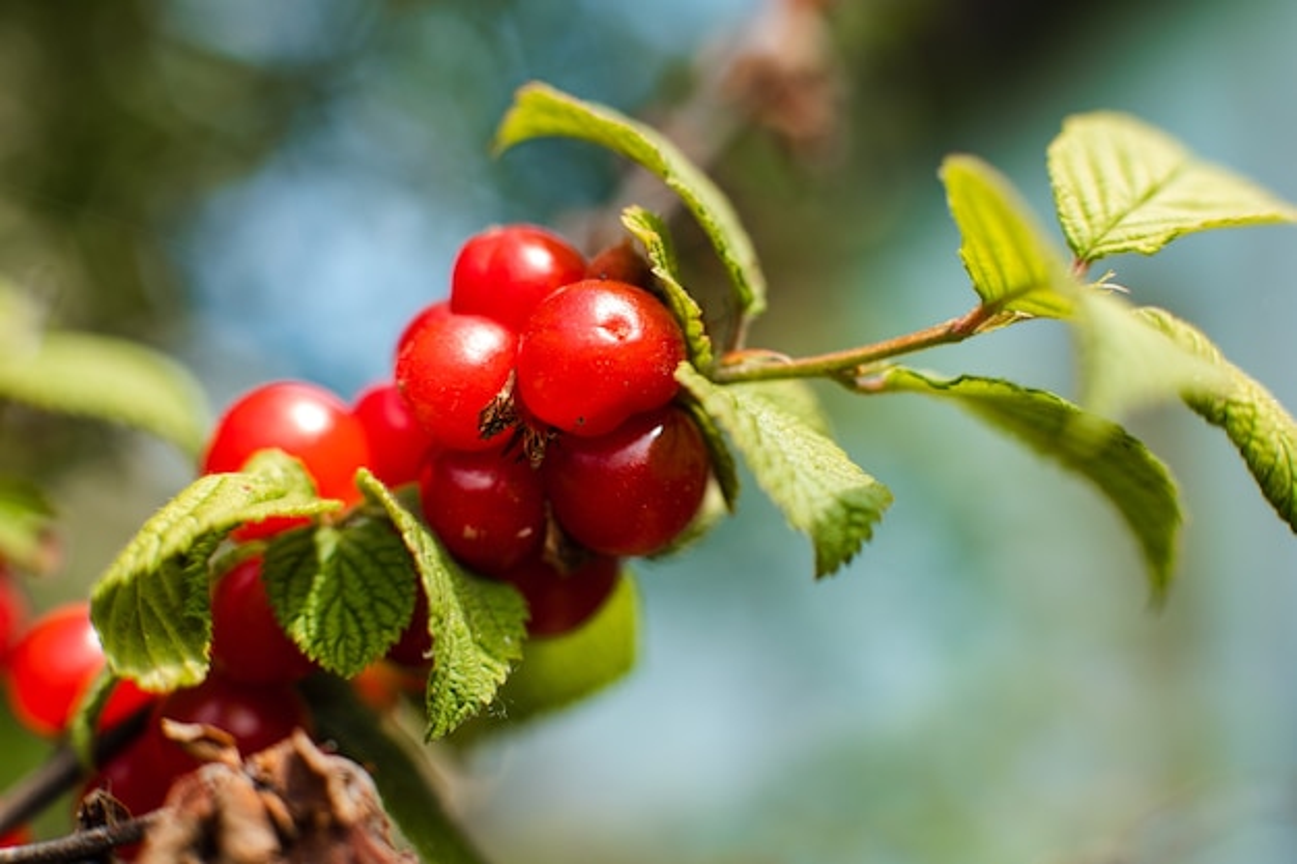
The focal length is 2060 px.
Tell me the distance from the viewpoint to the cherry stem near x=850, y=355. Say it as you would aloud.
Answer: fourteen centimetres
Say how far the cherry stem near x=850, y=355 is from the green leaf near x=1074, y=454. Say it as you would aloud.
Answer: two centimetres
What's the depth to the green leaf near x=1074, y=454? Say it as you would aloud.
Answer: fourteen centimetres
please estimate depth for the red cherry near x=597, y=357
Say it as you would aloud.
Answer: thirteen centimetres
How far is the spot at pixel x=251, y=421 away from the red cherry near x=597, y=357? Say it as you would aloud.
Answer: three centimetres
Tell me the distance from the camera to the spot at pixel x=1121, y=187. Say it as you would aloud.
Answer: fifteen centimetres
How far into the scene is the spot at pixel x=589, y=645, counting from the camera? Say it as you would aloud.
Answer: eighteen centimetres
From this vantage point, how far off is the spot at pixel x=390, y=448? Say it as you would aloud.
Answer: sixteen centimetres
